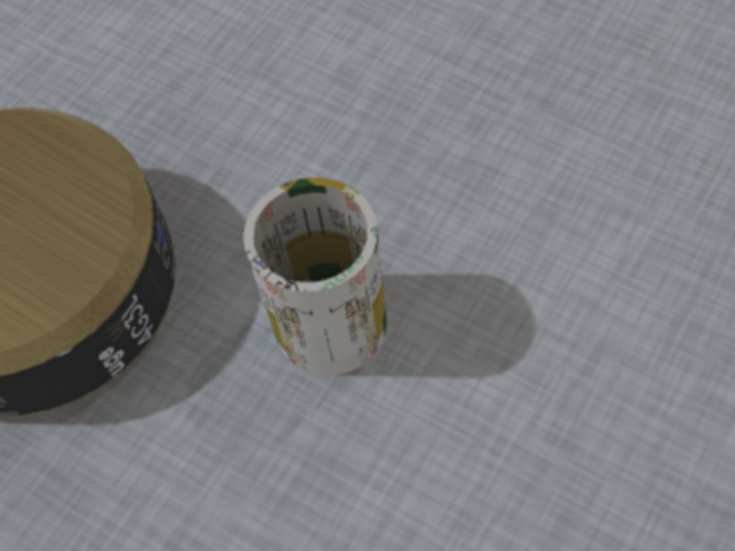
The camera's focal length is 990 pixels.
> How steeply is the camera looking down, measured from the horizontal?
61°.
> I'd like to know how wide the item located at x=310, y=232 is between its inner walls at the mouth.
2.8 cm.
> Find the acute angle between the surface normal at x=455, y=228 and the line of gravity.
0°.
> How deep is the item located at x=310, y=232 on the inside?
4.7 cm.
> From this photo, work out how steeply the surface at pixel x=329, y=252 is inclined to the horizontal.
90°.
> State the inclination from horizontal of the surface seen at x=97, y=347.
90°.
